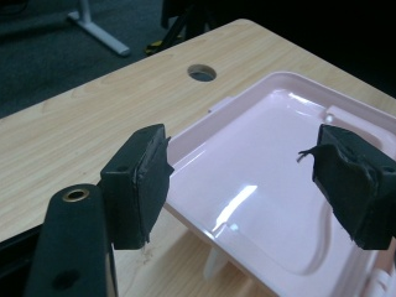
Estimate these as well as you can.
Along the camera's viewing axis, the lid seen at (256, 205) is 8.7 inches out.
Measured from the camera, the spot at (291, 248) is 7.9 inches away.
Relative to the camera, the spot at (357, 226) sits at a depth of 3.0 inches.
Weighing the spot at (172, 240) against the spot at (0, 45) for camera distance, the nearer is the spot at (172, 240).
The camera sees the spot at (163, 237) at a depth of 10.6 inches.
Taking depth into account, the spot at (172, 240) and the lid seen at (256, 205) are 3.8 inches apart.
The depth of the spot at (347, 216) is 3.2 inches.
From the viewpoint of this photo, the spot at (10, 264) is 2.6 inches away.
